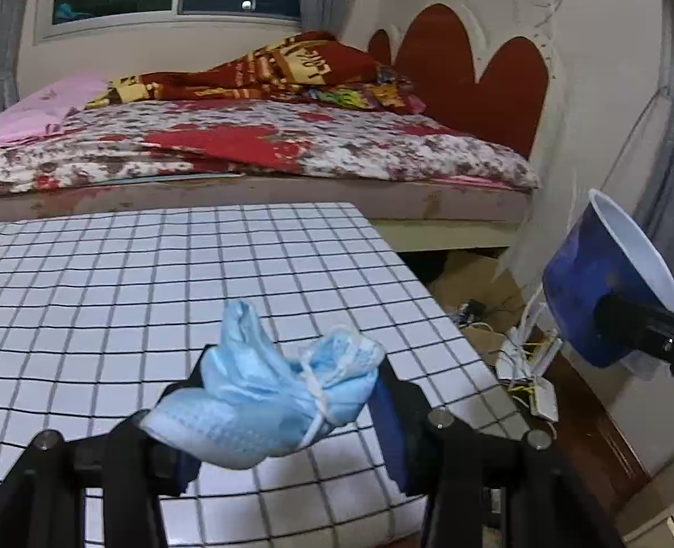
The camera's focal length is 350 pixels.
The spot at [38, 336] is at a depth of 27.0 centimeters.
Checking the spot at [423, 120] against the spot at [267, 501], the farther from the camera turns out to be the spot at [423, 120].
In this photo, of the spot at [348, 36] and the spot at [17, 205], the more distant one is the spot at [348, 36].
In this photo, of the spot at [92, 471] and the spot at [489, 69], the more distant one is the spot at [489, 69].
